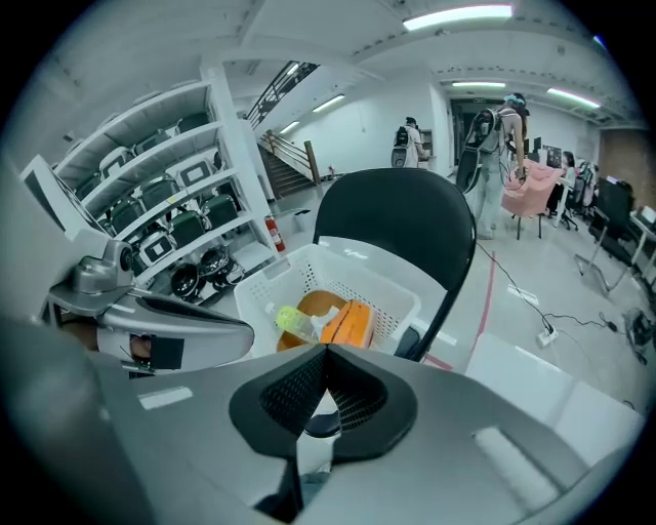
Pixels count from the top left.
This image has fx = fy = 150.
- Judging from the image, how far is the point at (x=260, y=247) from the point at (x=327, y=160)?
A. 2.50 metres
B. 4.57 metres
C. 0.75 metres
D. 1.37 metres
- B.
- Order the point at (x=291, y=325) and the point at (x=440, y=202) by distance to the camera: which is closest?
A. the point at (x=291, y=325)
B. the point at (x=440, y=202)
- B.
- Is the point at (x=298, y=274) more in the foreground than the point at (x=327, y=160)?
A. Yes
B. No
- A.
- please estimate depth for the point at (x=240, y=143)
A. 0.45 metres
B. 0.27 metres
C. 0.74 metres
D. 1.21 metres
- D.
